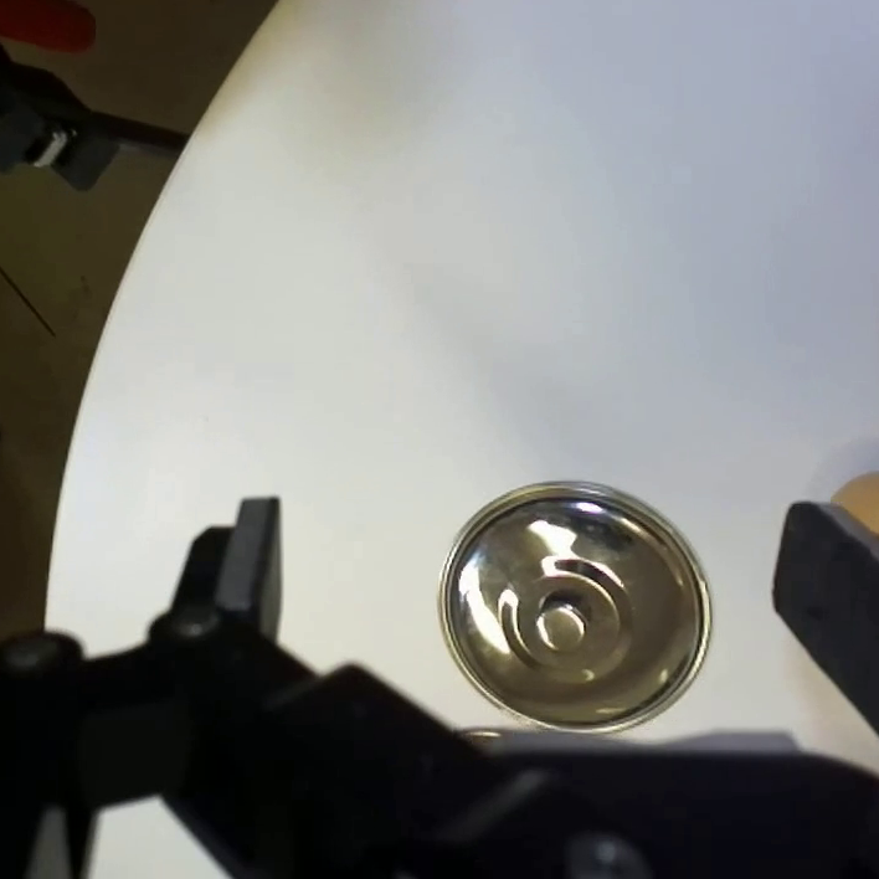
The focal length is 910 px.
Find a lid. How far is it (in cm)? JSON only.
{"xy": [577, 613], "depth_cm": 33.0}
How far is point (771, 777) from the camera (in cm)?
9.4
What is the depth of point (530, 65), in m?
0.30
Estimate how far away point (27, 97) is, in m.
0.30
